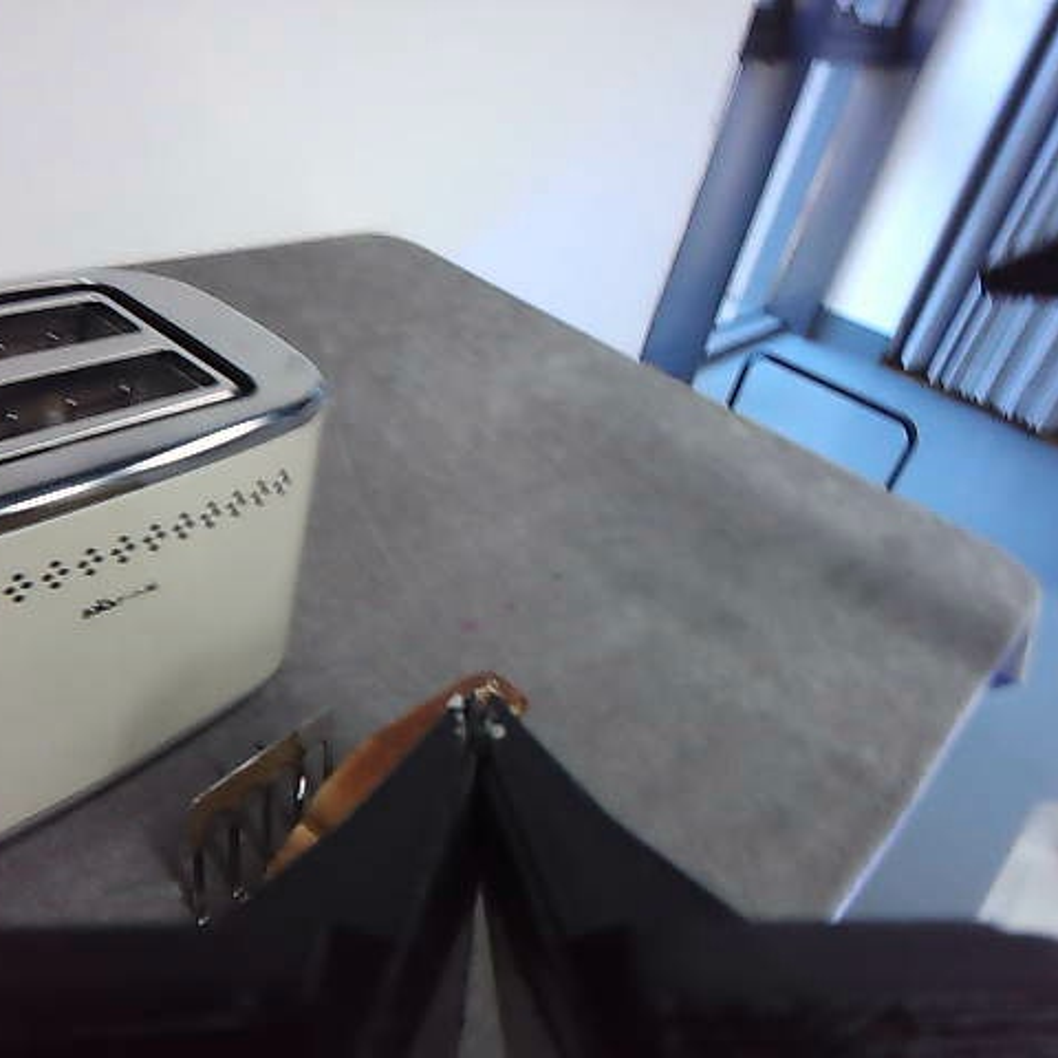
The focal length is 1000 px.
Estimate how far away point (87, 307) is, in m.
0.455
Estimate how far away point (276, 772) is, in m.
0.427
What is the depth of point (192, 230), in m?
0.975
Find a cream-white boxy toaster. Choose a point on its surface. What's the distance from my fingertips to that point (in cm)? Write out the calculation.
Where the fingertips would meet: pixel (476, 732), depth ≈ 13.3 cm
Cream-white boxy toaster: pixel (36, 486), depth ≈ 33.1 cm
Forward = object depth - fingertip depth = 33.1 - 13.3 = 19.8 cm
Right of the fingertips ≈ -14.5 cm
Down from the fingertips ≈ -4.1 cm
Straight-line distance = √(forward² + right² + down²) = √(19.8² + (-14.5)² + (-4.1)²) = 24.9 cm
